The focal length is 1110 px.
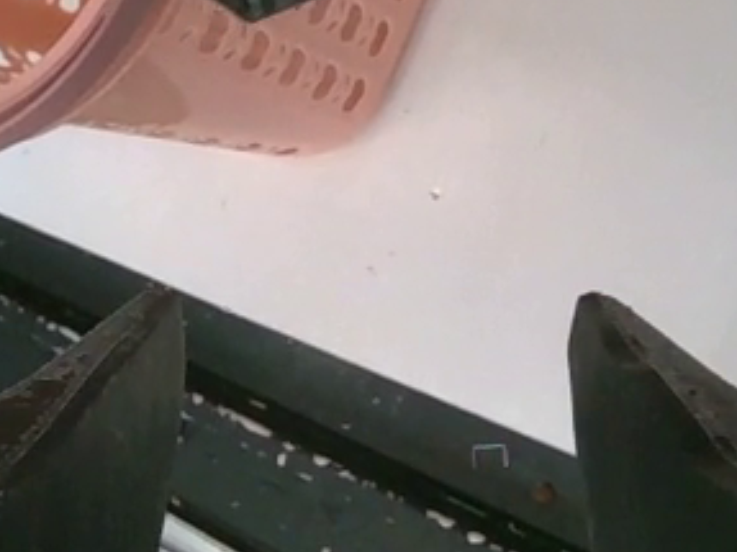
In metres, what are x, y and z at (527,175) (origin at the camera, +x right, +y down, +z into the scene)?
(0.057, -0.036, 0.391)

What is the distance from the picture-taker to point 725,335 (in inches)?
13.93

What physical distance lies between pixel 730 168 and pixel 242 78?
0.523 ft

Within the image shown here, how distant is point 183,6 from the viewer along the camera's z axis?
0.298m

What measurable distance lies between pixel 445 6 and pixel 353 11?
0.052 meters

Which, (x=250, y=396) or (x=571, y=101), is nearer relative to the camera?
(x=571, y=101)

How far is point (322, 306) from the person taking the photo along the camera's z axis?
43.0cm

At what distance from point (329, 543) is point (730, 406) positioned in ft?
1.084

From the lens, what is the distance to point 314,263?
433 millimetres

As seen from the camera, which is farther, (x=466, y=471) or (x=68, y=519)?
(x=466, y=471)

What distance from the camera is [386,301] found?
0.416m

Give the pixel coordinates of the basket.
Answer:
[324,14]

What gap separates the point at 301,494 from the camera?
16.76 inches

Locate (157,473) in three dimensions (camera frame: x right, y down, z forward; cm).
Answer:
(-2.5, 2.3, 13.6)

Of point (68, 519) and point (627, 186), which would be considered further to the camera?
point (627, 186)

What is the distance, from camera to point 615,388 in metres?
0.122

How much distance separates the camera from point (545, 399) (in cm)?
38.2
